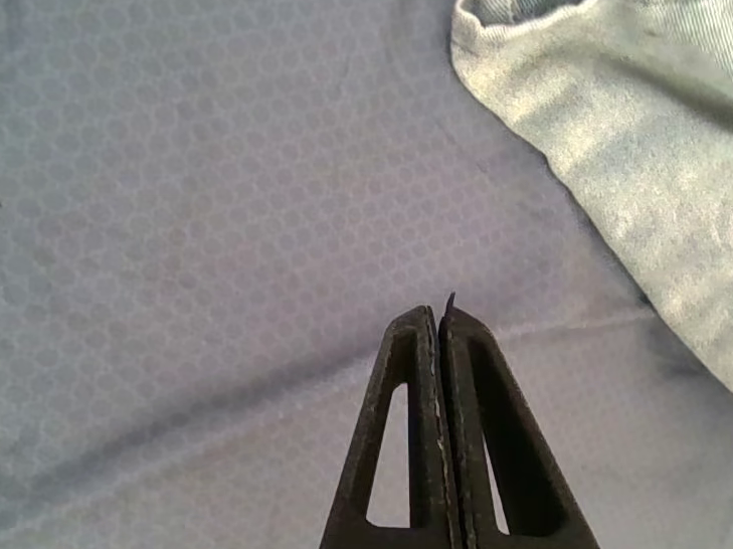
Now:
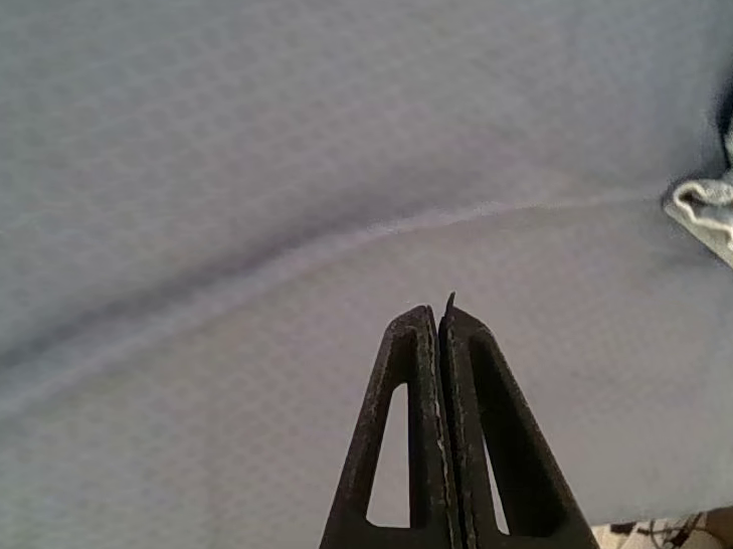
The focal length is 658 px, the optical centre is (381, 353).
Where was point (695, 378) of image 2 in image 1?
[689, 474]
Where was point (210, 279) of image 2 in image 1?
[293, 378]
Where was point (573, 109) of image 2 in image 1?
[597, 244]
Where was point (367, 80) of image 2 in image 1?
[432, 221]
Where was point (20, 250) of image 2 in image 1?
[151, 352]
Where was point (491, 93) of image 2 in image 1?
[530, 230]
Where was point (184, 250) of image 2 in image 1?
[276, 355]
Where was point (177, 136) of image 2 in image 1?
[281, 263]
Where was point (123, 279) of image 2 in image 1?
[226, 376]
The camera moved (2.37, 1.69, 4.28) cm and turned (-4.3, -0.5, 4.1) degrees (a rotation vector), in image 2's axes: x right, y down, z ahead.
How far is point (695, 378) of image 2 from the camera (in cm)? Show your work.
In image 1: (689, 474)
Lens distortion: small
Without the rotation = (689, 474) rotated by (4.3, 0.5, -4.1) degrees = (699, 402)
Disparity in y = 402 - 378 = 24 px
Pixels from centre = 402 - 353 = 49 px
Depth = (focal length · move down - pixels from centre · move ahead) / disparity = (658 · 1.69 - 49 · 4.28) / 24 = (1112.02 - 209.72) / 24 = 902.3 / 24 = 37.6 cm
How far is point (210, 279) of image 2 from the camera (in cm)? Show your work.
In image 1: (293, 378)
Lens distortion: small
Without the rotation = (293, 378) rotated by (4.3, 0.5, -4.1) degrees = (299, 335)
Disparity in x = 299 - 210 = 89 px
Pixels from centre = 299 - 381 = -82 px
Depth = (focal length · move right - pixels from centre · move ahead) / disparity = (658 · 2.37 - (-82) · 4.28) / 89 = (1559.46 - (-350.96)) / 89 = 1910.42 / 89 = 21.5 cm
